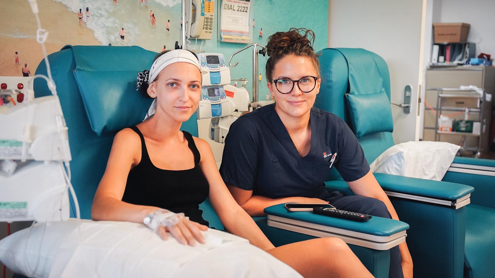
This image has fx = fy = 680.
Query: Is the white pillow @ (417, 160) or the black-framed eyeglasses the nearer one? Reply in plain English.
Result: I'd say the black-framed eyeglasses.
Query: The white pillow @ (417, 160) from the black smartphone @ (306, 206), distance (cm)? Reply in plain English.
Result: Looks like 78 cm.
